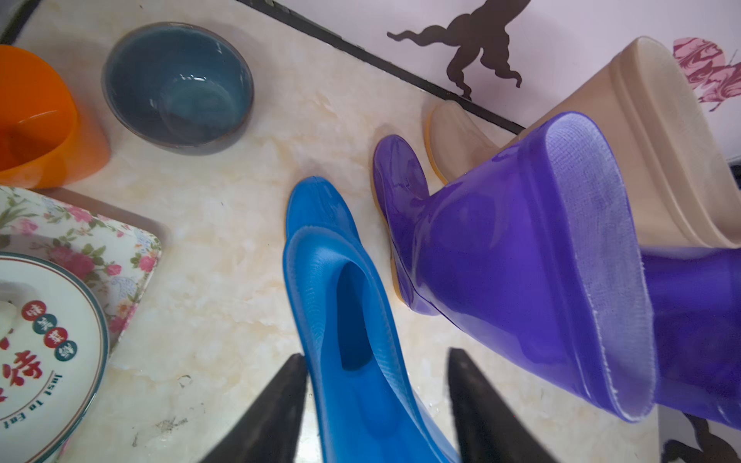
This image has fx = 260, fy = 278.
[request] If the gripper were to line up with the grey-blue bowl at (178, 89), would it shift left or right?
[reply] Left.
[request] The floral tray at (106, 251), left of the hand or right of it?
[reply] Left.
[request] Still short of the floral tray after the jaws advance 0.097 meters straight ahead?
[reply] Yes.
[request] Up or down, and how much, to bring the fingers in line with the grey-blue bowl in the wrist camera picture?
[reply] 0.08 meters up.
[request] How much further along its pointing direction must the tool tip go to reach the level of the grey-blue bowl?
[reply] Around 0.30 meters.
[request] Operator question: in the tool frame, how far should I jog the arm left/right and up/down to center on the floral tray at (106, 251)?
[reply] 0.30 meters left, then 0.07 meters down.
